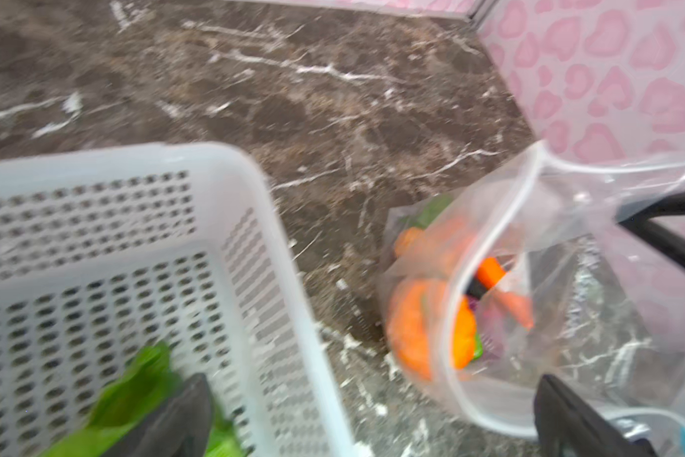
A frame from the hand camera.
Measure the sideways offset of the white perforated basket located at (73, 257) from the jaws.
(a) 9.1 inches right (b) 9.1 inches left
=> b
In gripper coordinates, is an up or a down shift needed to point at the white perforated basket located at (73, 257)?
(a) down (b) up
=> a
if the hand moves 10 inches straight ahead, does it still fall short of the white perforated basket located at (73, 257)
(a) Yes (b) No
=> b
